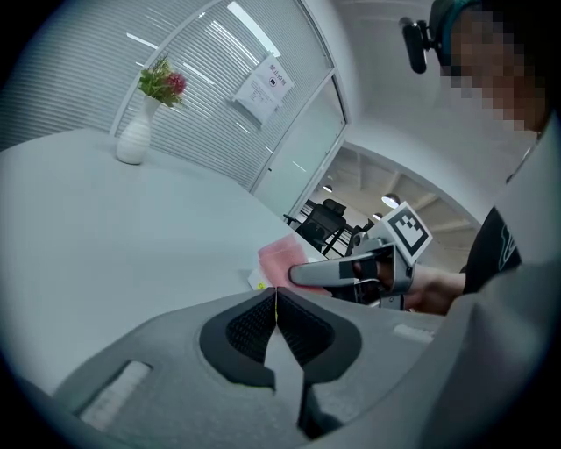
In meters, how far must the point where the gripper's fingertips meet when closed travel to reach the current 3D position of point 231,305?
0.055

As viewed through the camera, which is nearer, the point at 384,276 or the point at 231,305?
the point at 231,305

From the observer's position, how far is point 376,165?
322.6 cm

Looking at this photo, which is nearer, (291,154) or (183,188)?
(183,188)

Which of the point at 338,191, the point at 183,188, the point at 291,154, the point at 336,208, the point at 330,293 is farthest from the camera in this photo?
the point at 338,191

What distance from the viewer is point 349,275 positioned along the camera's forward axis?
0.440 ft

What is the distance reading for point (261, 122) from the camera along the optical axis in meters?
0.911

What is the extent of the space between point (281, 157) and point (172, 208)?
147.1 cm

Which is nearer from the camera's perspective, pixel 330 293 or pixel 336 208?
pixel 330 293

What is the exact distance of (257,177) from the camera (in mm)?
1234

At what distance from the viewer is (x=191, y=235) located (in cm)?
20.3

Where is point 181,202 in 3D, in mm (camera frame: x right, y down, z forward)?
(-234, -51, 273)

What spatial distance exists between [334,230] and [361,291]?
1.685m

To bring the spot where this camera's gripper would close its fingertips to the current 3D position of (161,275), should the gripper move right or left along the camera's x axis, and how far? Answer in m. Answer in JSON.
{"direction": "left", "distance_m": 0.140}

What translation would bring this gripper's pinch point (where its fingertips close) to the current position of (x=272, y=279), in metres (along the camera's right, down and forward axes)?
(-0.018, 0.020, 0.056)

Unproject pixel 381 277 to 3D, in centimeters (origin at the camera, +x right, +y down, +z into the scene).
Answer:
(12.3, 6.6, 13.1)

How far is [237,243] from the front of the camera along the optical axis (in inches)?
10.52

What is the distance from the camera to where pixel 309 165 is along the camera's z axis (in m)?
1.828

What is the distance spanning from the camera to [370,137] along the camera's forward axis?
170.9 cm

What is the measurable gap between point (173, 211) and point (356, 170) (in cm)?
482.7

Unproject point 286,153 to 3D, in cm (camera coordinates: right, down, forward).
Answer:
(7.6, -83.7, 148.3)

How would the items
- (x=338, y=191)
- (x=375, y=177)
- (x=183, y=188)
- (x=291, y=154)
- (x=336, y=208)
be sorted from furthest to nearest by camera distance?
(x=338, y=191)
(x=375, y=177)
(x=336, y=208)
(x=291, y=154)
(x=183, y=188)

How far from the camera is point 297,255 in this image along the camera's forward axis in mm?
177

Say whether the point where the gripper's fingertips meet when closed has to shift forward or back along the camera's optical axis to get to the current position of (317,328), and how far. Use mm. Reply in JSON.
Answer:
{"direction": "back", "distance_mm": 53}

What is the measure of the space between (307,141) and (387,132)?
148.0cm

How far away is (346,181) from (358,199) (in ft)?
2.440

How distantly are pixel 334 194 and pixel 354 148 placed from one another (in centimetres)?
258.5
